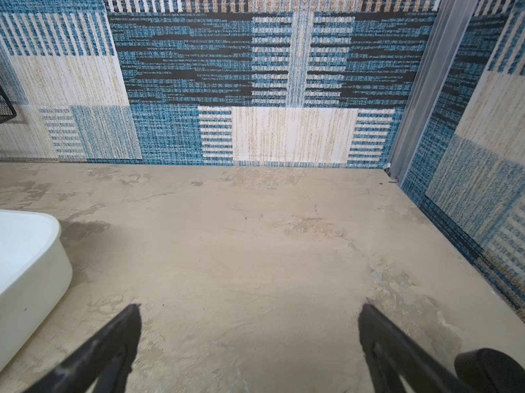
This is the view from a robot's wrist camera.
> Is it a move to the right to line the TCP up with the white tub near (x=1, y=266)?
no
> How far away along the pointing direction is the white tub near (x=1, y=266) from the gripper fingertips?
around 5.1 inches
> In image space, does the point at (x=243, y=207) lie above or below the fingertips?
above
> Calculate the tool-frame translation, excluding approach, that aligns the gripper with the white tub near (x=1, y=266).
left 11.4 inches / down 3.8 inches
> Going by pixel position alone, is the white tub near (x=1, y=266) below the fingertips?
no
